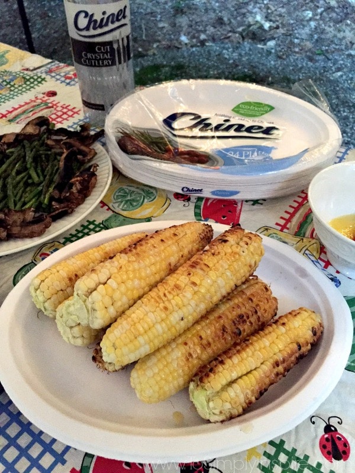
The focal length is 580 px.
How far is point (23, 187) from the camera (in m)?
0.635
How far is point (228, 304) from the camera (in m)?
0.495
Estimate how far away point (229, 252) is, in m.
0.497
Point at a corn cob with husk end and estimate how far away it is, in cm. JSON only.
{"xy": [183, 297], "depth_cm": 47.5}
